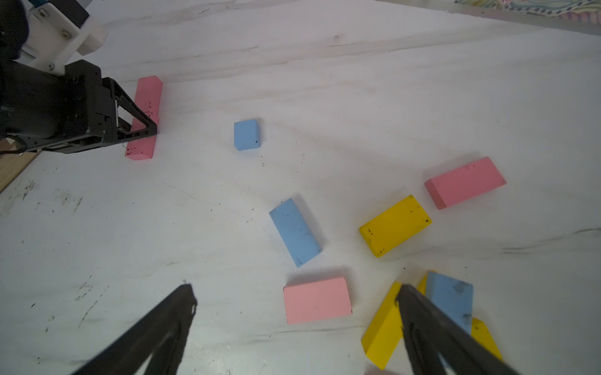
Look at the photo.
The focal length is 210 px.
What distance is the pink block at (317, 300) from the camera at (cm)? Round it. 19 cm.
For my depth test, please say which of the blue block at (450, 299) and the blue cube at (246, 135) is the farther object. The blue cube.
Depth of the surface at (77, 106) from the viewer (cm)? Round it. 18 cm.
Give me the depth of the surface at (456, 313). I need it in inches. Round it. 6 in.
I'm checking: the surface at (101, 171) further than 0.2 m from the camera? Yes.
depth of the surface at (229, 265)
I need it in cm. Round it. 23 cm.
